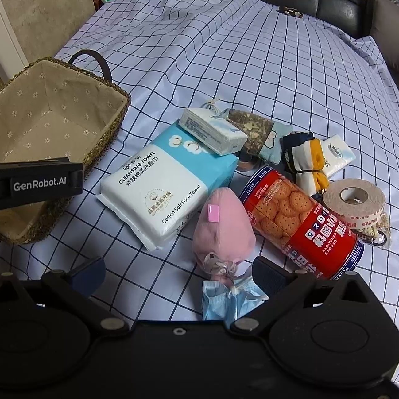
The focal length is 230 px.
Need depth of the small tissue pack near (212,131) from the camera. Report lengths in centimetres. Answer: That's 25.3 cm.
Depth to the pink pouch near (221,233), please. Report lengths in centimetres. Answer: Approximately 21.1 cm.
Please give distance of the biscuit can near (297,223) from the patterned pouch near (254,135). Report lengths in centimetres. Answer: They're about 13.3 cm apart.
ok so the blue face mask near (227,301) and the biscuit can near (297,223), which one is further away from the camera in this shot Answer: That's the biscuit can.
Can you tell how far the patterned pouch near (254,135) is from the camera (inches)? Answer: The camera is 11.1 in from the patterned pouch near (254,135).
